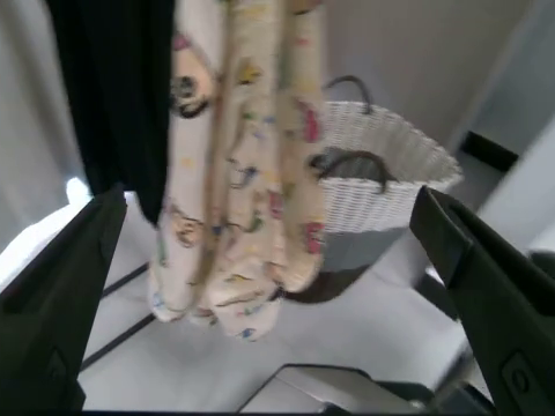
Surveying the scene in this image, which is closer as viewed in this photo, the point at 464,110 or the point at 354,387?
the point at 354,387

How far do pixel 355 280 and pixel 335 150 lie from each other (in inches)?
14.12

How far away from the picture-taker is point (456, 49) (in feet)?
4.380

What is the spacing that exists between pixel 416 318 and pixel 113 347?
0.831m

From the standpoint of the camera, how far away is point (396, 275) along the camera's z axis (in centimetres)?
119.0

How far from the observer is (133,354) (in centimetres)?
91.0

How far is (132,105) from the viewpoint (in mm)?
557

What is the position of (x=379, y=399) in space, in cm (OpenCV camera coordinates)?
(18.1, 34.4, 69.0)

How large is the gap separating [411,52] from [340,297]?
938mm

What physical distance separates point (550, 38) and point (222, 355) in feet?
4.674

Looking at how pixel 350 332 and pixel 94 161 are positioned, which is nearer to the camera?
pixel 94 161

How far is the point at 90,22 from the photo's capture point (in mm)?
470

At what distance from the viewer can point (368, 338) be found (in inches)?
40.82

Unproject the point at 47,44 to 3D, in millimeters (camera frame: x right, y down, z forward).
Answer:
(-501, -359, 767)

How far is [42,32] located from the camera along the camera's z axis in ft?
2.447

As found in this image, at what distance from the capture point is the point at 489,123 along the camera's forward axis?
156.3 cm

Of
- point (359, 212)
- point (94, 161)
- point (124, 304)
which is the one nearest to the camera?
point (94, 161)

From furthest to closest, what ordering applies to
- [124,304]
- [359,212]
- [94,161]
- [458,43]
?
[458,43], [124,304], [359,212], [94,161]

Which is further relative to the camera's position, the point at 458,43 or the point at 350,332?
the point at 458,43

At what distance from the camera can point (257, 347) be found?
96.9 centimetres

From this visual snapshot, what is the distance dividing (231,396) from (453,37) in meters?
1.318

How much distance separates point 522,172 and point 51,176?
1119 millimetres

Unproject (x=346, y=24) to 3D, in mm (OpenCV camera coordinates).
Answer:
(266, -724, 1512)
